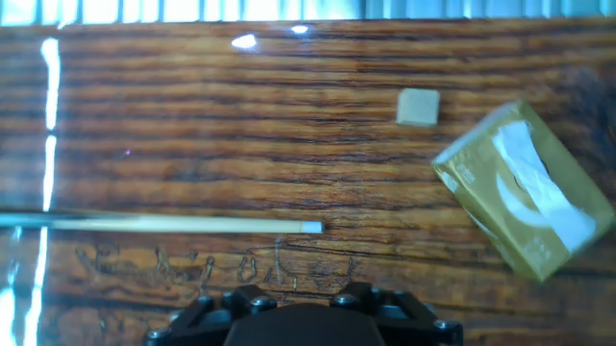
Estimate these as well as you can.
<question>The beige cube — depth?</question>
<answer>approximately 15.8 inches</answer>
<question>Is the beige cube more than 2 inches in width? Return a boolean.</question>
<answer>false</answer>
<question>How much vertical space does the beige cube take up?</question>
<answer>approximately 1.3 inches</answer>
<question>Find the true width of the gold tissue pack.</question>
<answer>approximately 5.2 inches</answer>
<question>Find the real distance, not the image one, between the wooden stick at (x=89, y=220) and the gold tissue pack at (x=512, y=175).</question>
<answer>approximately 15.5 inches</answer>
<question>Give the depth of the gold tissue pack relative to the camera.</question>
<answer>approximately 14.7 inches</answer>
